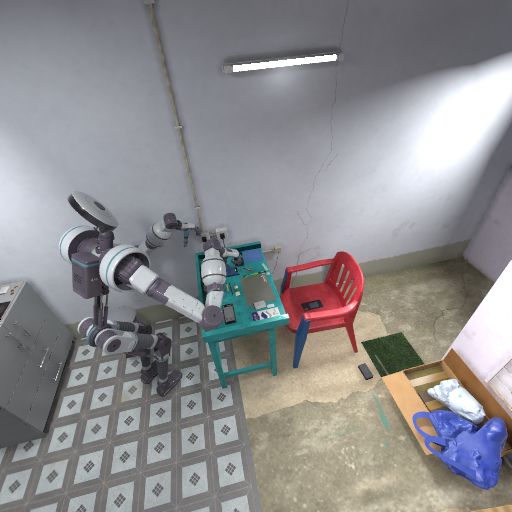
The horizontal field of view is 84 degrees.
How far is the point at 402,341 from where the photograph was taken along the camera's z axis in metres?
2.379

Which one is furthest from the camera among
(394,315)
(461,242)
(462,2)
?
(461,242)

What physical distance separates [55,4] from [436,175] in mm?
2651

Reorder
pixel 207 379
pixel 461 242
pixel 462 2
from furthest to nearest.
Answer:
pixel 461 242, pixel 207 379, pixel 462 2

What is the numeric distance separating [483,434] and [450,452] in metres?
0.211

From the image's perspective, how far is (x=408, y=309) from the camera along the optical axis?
2626mm

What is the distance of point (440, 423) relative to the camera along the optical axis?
169.0 cm

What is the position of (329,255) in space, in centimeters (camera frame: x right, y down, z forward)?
(69.1, -0.5, 264.3)

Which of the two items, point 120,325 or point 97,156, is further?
point 120,325

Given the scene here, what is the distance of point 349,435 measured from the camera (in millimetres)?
1889

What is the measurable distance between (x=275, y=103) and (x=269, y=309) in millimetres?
1286

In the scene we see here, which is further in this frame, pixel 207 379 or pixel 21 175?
pixel 207 379

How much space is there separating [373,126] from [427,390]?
1.832 meters

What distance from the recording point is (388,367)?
2217mm

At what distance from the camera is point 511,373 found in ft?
5.209

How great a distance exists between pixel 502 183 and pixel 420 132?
1.159m

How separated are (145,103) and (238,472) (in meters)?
2.281

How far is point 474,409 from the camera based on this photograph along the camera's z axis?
1.679 m

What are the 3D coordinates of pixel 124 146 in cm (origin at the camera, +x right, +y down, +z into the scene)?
(-78.4, -65.3, 167.6)

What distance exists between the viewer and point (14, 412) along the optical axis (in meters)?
1.753

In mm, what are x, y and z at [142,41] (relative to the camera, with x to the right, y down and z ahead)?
(-563, -1064, 1395)

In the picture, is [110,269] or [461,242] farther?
[461,242]

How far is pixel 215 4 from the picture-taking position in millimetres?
1368
